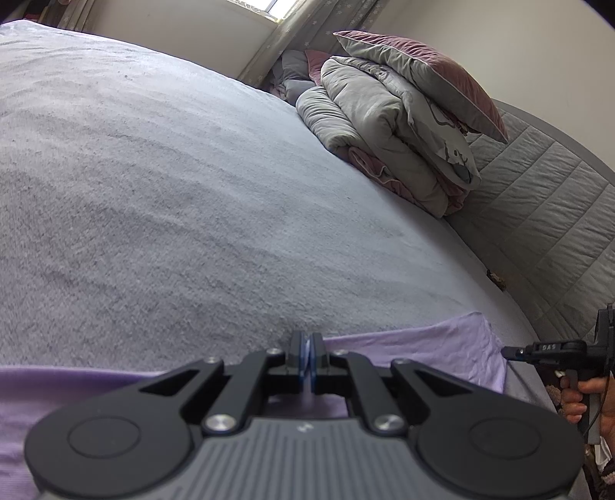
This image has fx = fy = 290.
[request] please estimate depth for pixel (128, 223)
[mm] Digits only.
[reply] 145
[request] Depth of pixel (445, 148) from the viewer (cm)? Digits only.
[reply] 66.0
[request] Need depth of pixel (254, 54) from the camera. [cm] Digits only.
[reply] 172.0
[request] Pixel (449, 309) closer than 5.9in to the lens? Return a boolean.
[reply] False
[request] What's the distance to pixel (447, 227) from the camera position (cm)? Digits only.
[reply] 89.5
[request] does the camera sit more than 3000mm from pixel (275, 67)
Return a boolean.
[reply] False
